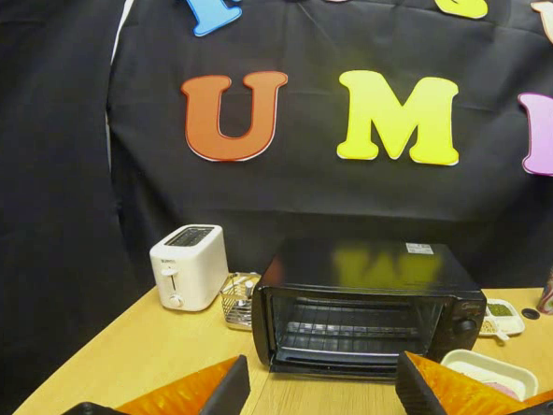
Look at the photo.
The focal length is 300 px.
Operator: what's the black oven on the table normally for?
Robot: baking or toasting food
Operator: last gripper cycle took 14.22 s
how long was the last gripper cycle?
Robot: 14.22 s
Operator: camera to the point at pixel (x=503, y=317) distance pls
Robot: ~441 millimeters
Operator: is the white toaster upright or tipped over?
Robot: The white toaster is standing upright.
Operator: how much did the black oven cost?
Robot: Can't tell the price from the photo.
